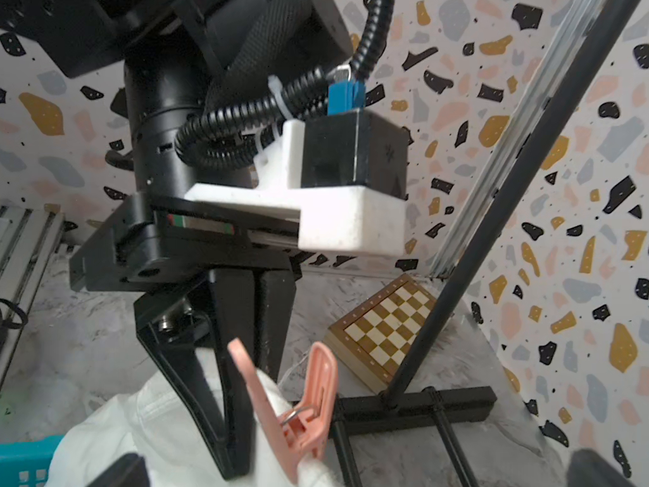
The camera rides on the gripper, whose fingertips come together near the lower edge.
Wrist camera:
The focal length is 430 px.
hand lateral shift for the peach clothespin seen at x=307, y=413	Left by 2cm.
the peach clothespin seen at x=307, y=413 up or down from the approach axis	Down.
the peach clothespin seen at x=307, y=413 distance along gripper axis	5cm.
